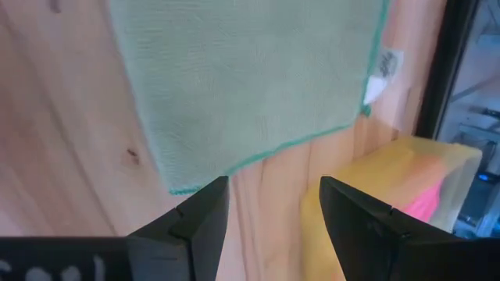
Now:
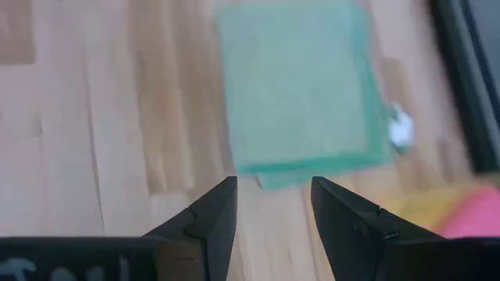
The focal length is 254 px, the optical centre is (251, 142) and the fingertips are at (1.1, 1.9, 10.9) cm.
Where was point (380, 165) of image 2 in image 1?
[340, 131]
